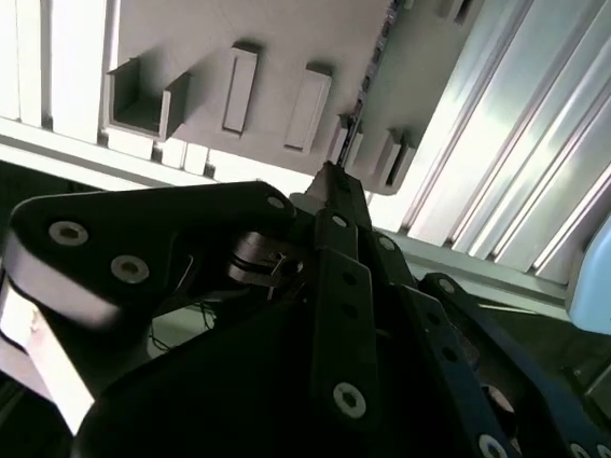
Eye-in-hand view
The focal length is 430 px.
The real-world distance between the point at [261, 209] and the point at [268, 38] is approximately 19 centimetres.
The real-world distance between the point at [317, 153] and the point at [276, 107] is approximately 4 centimetres.
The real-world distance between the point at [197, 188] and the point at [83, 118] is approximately 25 centimetres.
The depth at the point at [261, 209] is 11 centimetres.
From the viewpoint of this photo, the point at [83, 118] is 30 centimetres away.
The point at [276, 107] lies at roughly 28 centimetres from the camera.
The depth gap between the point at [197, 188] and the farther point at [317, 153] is 20 centimetres.
